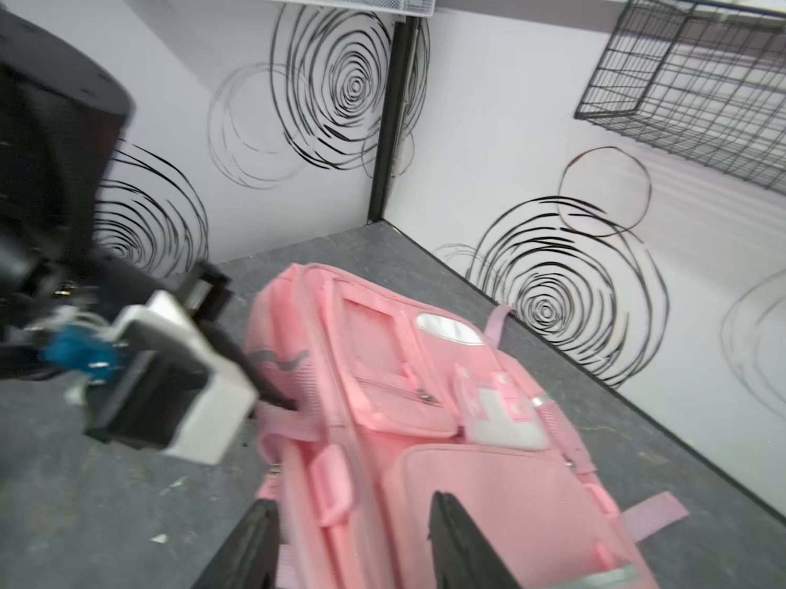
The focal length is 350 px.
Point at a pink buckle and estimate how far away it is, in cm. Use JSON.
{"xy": [328, 469], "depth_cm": 19.4}
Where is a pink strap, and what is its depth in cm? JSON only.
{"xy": [655, 512], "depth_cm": 38.5}
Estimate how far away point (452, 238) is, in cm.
73.0
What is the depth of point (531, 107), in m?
0.547
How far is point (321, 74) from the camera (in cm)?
61.6
